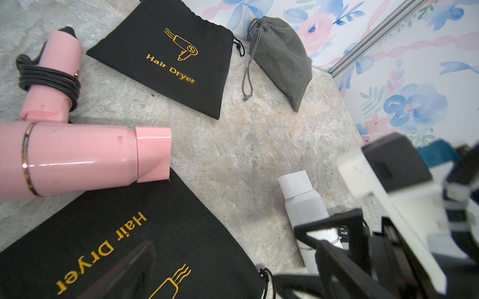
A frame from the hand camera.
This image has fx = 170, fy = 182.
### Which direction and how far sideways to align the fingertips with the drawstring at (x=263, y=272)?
Estimate: 0.041 m right.

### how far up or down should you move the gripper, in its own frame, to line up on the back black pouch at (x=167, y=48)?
Shift 0.111 m up.

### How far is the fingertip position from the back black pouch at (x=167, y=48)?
0.359 m, roughly.

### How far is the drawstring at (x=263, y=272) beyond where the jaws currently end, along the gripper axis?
0.085 m more.

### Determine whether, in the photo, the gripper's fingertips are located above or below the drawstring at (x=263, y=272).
In the photo, the gripper's fingertips are above the drawstring at (x=263, y=272).

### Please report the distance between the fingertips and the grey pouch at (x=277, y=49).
Distance is 0.425 m.

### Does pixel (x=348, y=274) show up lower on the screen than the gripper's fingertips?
Yes.

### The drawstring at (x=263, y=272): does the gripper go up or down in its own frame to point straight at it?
The gripper should go down.

